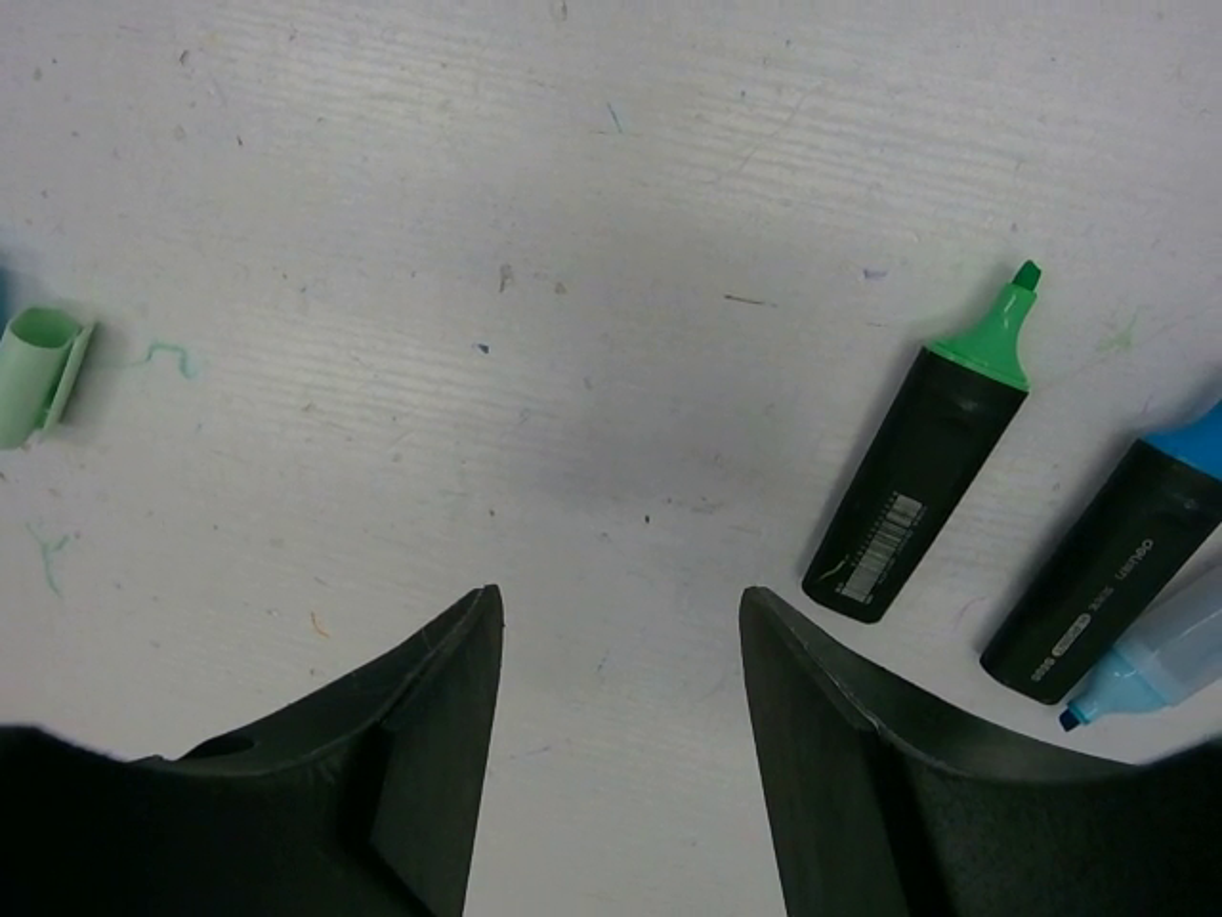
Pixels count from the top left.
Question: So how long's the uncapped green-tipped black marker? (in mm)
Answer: 98 millimeters

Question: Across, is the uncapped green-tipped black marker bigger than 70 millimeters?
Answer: no

